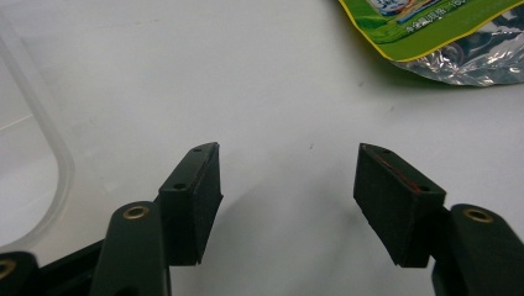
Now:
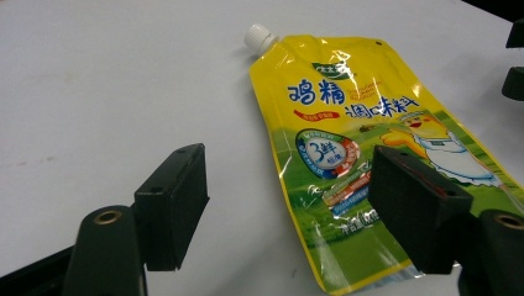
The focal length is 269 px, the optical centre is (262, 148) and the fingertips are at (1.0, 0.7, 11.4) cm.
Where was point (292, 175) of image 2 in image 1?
[358, 9]
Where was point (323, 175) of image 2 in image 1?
[387, 14]
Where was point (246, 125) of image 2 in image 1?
out of view
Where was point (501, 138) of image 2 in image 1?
out of view
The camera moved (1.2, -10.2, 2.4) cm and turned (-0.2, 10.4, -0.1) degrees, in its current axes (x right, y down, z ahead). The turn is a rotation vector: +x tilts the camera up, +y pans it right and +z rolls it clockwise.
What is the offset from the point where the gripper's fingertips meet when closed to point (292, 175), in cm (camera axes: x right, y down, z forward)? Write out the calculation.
Same point in image 1: (358, 9)
Lens distortion: small
Without the rotation = (358, 9) rotated by (0.2, -10.4, 0.1) degrees = (306, 14)
Parallax in y = 14 − 175 = -161 px
Pixels from centre = 14 − 148 = -134 px
Depth = (focal length × move down − pixels from centre × move ahead) ÷ parallax = (269 × (-10.2) − (-134) × 2.4) ÷ (-161) = (-2743.8 − (-321.6)) ÷ (-161) = -2422.2 ÷ (-161) = 15.0 cm
Right of the camera = (x − centre x) × depth ÷ focal length = (292 − 262) × 15.0 ÷ 269 = 1.7 cm
Down from the camera = (y − centre y) × depth ÷ focal length = (175 − 148) × 15.0 ÷ 269 = 1.5 cm
Offset = (right, down, depth) − fingertips = (1.7, 1.5, 15.0) − (1.0, 0.7, 11.4) = (0.7, 0.8, 3.6) cm
Between the fingers? no
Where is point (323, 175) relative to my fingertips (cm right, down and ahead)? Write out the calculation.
Same point in image 1: (387, 14)
Lens distortion: small
Without the rotation = (387, 14) rotated by (0.2, -10.4, 0.1) degrees = (332, 22)
Parallax in y = 22 − 175 = -153 px
Pixels from centre = 22 − 148 = -126 px
Depth = (focal length × move down − pixels from centre × move ahead) ÷ parallax = (269 × (-10.2) − (-126) × 2.4) ÷ (-153) = (-2743.8 − (-302.4)) ÷ (-153) = -2441.4 ÷ (-153) = 16.0 cm
Right of the camera = (x − centre x) × depth ÷ focal length = (323 − 262) × 16.0 ÷ 269 = 3.6 cm
Down from the camera = (y − centre y) × depth ÷ focal length = (175 − 148) × 16.0 ÷ 269 = 1.6 cm
Offset = (right, down, depth) − fingertips = (3.6, 1.6, 16.0) − (1.0, 0.7, 11.4) = (2.6, 0.9, 4.6) cm
Between the fingers? no
